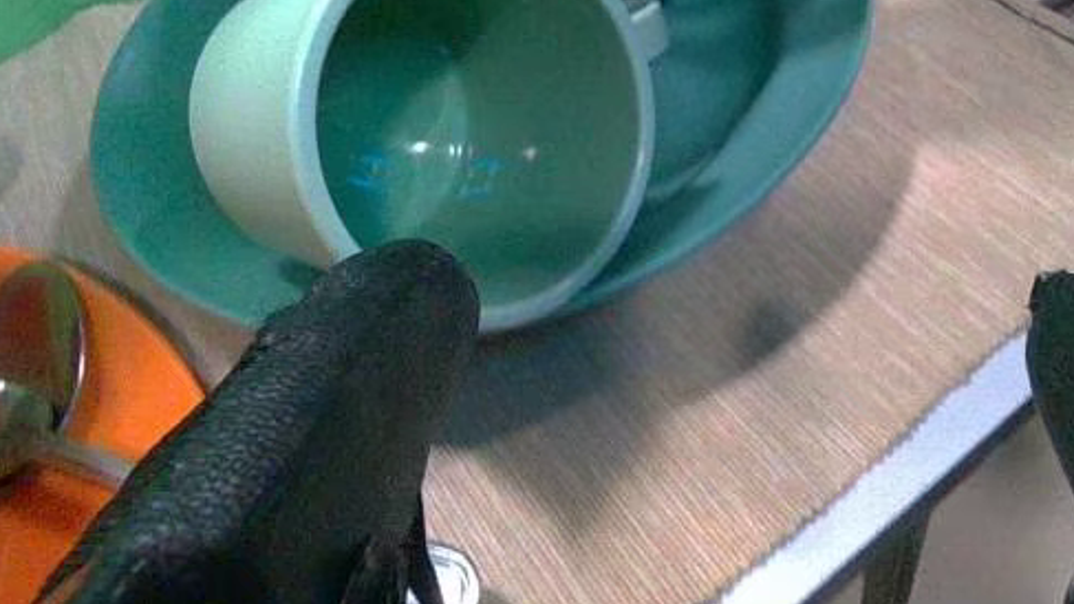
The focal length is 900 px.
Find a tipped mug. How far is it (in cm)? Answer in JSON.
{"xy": [433, 113], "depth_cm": 22.7}
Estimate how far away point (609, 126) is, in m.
0.21
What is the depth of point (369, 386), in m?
0.07
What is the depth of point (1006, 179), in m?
0.23
